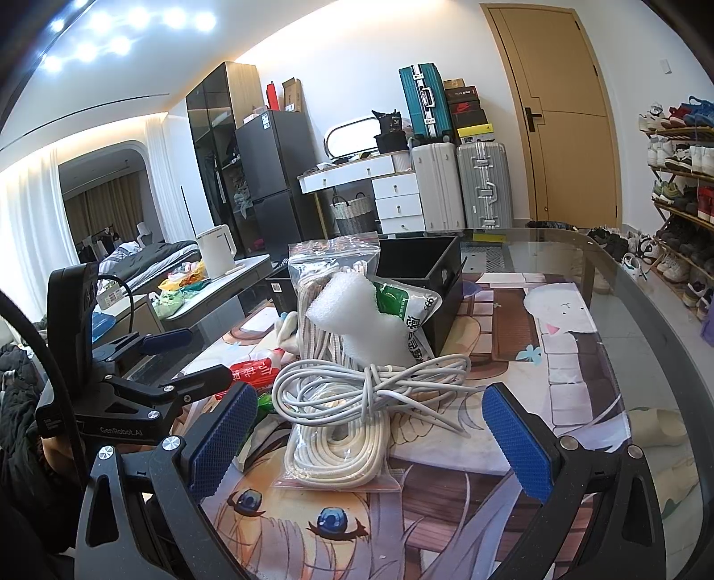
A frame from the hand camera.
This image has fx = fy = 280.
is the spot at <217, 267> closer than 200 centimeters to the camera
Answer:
Yes.
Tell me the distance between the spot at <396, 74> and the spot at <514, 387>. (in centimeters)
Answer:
They're about 256.6 centimeters apart.
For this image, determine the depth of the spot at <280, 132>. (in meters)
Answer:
It's roughly 1.944 meters from the lens.
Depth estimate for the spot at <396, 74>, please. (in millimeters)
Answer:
It's roughly 1692 millimeters from the lens.
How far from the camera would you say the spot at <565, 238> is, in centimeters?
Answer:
It's 47.7 centimeters away.
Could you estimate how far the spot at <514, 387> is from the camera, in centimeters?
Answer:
Depth: 17.6 centimeters.
